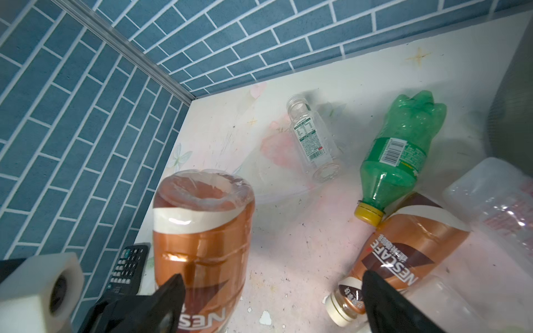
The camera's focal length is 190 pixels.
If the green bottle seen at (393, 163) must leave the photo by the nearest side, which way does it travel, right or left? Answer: right
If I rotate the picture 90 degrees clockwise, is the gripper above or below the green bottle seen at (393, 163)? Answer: above
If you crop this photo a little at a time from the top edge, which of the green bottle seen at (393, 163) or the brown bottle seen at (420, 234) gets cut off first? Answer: the green bottle
